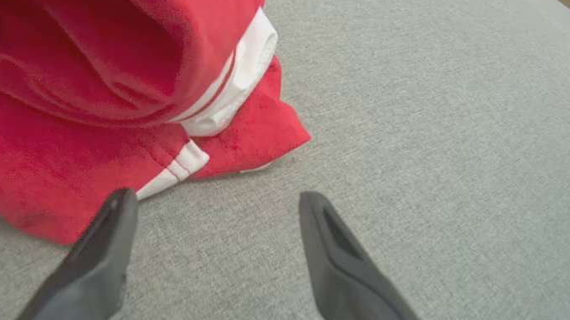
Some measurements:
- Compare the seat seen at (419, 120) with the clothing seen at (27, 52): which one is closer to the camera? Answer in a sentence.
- Of the seat seen at (419, 120) and the clothing seen at (27, 52), the shallower in depth is the clothing.
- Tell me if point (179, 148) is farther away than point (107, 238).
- yes
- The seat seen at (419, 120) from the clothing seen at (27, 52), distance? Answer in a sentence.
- Going straight from the seat seen at (419, 120) to the clothing seen at (27, 52) covers 25.0 cm.
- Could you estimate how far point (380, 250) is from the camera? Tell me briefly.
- The camera is separated from point (380, 250) by 20.4 cm.
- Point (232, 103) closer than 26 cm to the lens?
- yes
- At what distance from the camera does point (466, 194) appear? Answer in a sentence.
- From the viewpoint of this photo, point (466, 194) is 26.5 cm away.
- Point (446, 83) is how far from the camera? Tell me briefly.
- The range from the camera to point (446, 83) is 35.1 cm.
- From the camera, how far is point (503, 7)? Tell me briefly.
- The depth of point (503, 7) is 59.5 cm.
